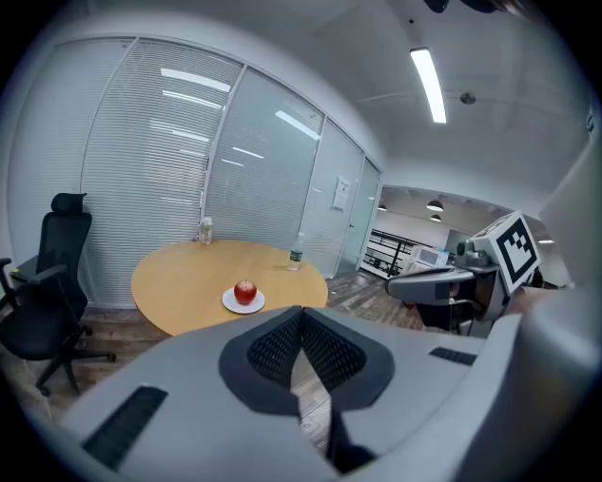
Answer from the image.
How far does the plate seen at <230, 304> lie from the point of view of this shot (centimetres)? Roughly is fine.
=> 42cm
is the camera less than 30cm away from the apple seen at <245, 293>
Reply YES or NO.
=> NO
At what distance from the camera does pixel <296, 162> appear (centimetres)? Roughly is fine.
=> 143cm
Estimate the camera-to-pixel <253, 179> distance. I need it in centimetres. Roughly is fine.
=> 119cm
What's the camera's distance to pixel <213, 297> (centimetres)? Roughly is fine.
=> 44cm
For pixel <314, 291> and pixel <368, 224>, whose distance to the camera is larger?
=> Pixel <368, 224>
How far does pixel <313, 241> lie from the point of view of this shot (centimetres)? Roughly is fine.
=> 197cm
